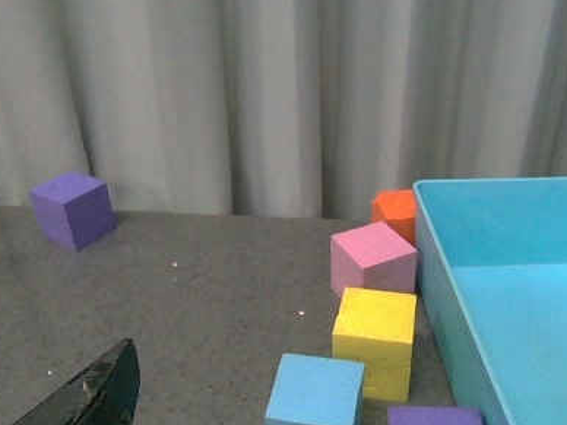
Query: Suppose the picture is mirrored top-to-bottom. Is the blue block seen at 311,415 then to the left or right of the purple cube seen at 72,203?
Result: Right
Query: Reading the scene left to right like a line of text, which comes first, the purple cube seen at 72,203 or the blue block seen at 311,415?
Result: The purple cube
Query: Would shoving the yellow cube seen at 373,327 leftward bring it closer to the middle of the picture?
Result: Yes
